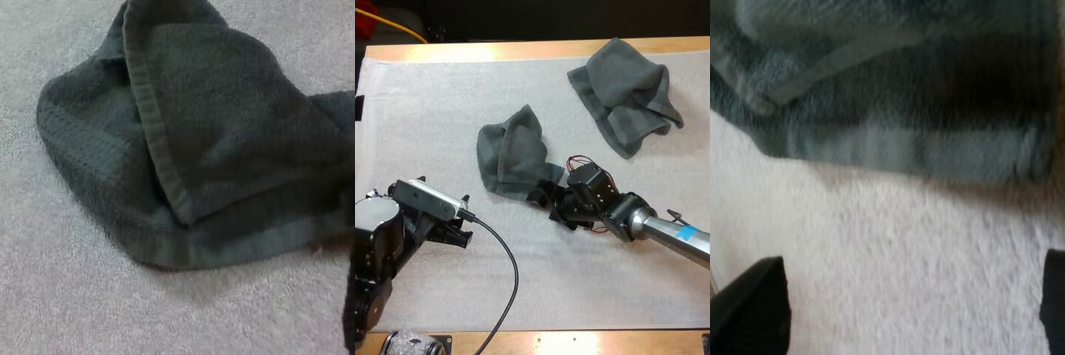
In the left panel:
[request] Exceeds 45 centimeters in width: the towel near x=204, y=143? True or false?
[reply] false
